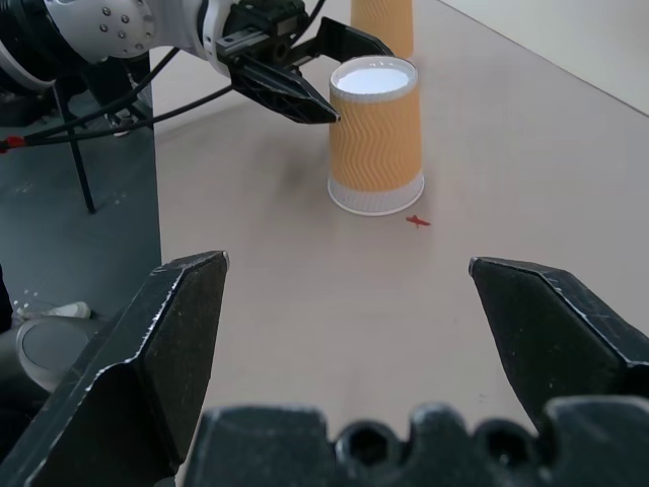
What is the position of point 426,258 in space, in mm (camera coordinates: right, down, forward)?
(68, 11, 250)

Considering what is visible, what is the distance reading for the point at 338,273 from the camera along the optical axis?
9.82 inches

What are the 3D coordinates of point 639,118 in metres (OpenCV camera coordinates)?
(0.263, -0.099, 0.321)

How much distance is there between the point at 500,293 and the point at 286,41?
0.246m

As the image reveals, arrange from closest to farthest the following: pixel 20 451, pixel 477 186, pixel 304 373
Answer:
pixel 20 451, pixel 304 373, pixel 477 186

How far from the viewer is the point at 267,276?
25.4 centimetres

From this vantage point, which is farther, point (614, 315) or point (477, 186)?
point (477, 186)

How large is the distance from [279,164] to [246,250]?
0.092m

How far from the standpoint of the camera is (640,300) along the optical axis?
0.213 meters

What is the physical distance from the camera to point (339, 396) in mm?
198

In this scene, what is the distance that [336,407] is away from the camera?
0.194 meters

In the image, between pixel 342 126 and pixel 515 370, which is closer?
pixel 515 370

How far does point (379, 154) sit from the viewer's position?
0.826ft

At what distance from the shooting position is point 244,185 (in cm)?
31.7

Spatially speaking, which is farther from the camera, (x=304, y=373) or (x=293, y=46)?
(x=293, y=46)

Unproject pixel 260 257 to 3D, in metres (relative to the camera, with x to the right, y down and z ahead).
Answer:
(-0.038, 0.011, 0.265)

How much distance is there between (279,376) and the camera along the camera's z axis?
208mm

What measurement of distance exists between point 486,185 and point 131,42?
0.283m

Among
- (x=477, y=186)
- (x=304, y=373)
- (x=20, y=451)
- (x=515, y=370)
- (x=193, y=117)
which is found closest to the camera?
(x=20, y=451)

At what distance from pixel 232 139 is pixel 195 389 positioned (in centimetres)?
31.4

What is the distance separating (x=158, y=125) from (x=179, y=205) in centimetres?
12.8

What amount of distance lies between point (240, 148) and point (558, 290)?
1.027 ft

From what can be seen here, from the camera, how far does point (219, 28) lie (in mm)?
265
